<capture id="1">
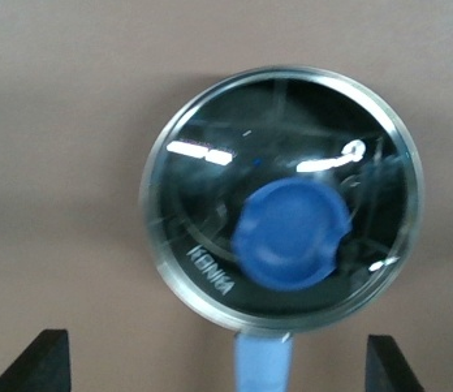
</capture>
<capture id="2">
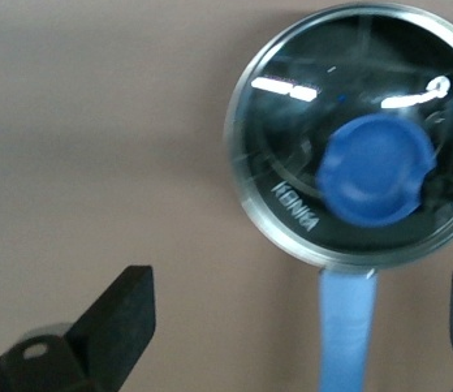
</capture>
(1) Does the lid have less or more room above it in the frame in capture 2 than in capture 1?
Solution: Less.
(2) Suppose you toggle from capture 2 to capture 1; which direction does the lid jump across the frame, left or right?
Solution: Left.
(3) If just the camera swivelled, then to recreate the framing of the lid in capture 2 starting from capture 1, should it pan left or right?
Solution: Left.
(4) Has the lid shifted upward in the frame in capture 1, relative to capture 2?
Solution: No.
